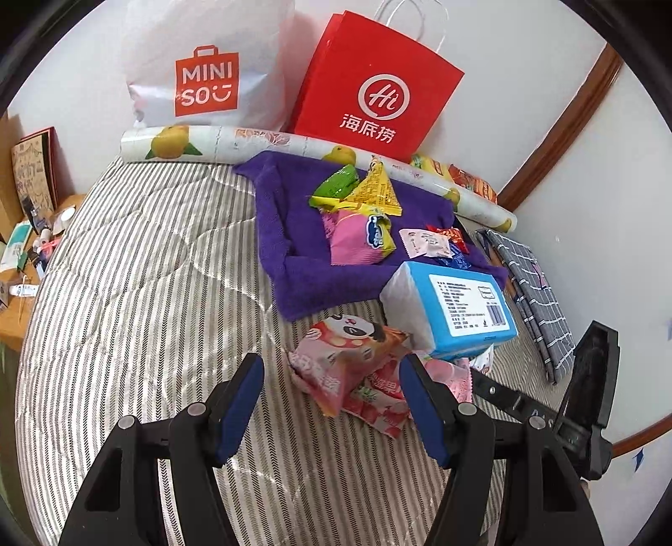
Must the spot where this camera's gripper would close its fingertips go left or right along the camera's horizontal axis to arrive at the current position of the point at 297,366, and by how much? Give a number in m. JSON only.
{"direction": "left", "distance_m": 0.020}

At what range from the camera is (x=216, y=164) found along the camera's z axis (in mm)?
314

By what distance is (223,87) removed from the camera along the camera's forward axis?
9.30 inches

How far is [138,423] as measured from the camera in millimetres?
61

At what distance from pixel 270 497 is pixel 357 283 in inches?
7.59

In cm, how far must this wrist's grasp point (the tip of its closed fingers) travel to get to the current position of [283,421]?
7.7

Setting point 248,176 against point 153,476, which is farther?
point 248,176

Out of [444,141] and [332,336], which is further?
[444,141]

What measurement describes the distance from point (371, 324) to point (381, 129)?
34.9 centimetres

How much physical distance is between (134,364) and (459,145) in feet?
2.406

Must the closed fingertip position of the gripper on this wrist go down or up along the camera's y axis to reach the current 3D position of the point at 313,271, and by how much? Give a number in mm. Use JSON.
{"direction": "up", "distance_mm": 51}

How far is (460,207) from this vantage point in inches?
18.61

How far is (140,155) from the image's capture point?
0.795ft

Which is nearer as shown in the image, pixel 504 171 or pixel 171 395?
pixel 171 395

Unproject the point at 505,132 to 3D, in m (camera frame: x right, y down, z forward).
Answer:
(0.468, -0.425, 0.473)

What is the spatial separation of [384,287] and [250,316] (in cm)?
13.4

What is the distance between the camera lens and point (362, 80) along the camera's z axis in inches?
11.21

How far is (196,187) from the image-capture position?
27.3 cm

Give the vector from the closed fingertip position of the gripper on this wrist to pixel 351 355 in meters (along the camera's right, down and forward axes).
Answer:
(0.013, 0.004, 0.025)

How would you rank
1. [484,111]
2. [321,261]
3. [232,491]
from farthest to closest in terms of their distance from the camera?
[484,111], [321,261], [232,491]

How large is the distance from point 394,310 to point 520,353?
265 millimetres

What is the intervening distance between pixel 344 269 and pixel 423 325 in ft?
0.271

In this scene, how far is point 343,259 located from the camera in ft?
0.736

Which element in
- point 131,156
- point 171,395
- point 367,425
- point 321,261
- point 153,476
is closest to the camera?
point 153,476

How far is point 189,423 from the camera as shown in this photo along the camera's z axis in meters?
0.064

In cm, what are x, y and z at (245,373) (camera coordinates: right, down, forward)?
(-3.4, 3.3, 9.6)

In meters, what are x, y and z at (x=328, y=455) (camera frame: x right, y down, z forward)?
(-0.002, 0.120, 0.163)
